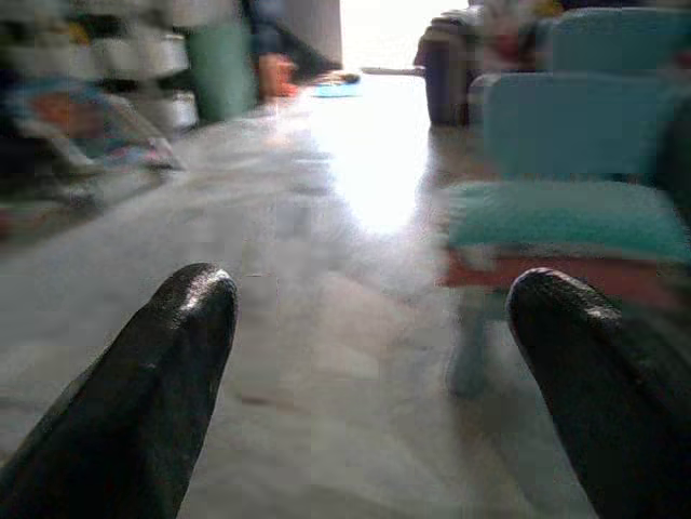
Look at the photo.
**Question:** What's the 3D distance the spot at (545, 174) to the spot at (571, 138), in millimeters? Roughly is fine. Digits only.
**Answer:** 89

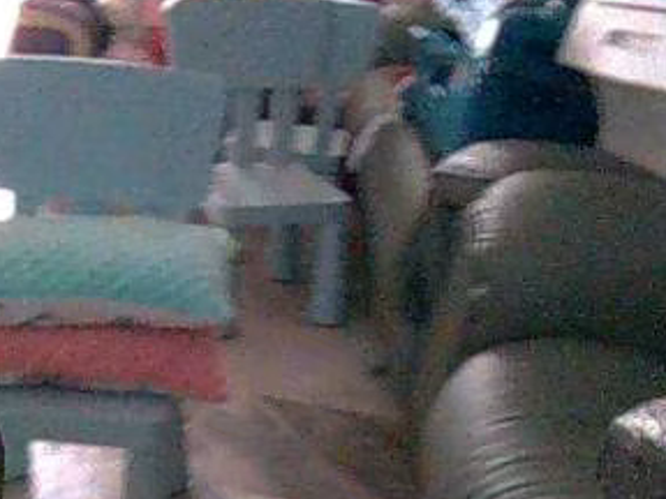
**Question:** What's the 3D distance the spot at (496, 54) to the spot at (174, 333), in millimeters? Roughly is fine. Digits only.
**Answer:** 657

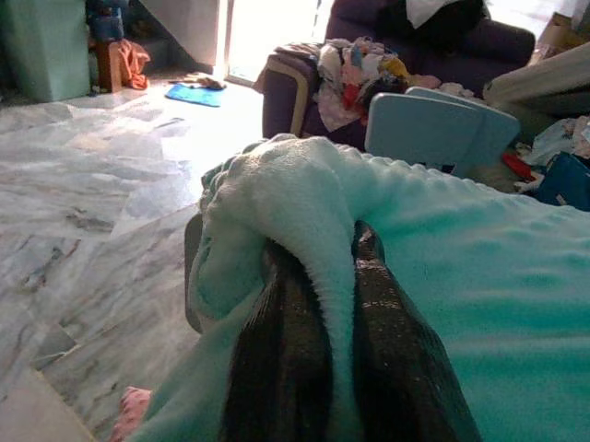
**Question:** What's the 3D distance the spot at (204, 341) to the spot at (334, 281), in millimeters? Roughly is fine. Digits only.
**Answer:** 50

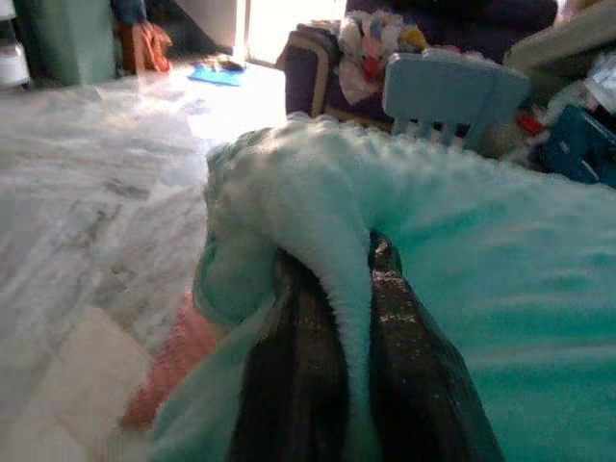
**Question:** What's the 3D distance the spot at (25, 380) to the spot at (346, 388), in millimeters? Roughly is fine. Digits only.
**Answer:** 1094

